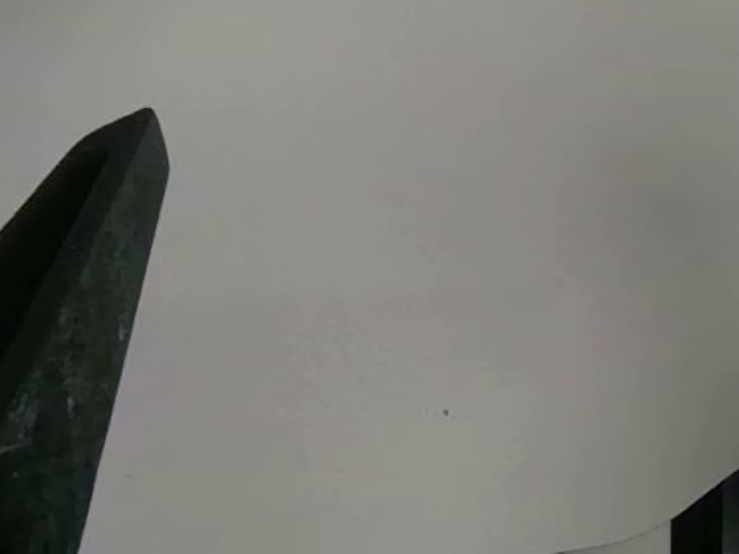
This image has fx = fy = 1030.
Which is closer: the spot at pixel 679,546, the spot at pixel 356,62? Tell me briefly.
Going with the spot at pixel 356,62.
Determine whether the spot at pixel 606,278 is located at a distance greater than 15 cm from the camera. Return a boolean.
true
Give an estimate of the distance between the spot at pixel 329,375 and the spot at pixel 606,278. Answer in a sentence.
I'd say 8.6 cm.
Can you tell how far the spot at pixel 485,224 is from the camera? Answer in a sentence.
Its depth is about 29.2 cm.
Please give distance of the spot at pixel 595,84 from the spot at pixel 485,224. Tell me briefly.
About 5.1 cm apart.
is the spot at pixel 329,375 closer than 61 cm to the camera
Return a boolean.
true
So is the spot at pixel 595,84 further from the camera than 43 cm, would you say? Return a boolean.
false
